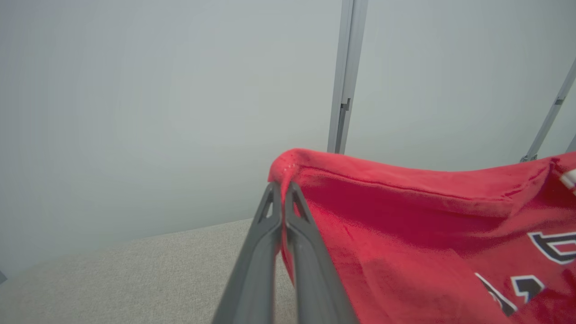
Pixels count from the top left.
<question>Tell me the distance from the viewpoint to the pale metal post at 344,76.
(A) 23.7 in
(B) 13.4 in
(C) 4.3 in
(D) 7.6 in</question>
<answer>A</answer>
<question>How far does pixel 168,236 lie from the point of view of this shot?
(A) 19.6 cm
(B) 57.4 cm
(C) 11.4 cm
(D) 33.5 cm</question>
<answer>D</answer>
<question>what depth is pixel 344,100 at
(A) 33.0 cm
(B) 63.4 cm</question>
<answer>B</answer>
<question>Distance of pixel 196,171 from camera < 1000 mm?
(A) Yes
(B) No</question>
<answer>A</answer>
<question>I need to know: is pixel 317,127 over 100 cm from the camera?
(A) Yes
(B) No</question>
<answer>B</answer>
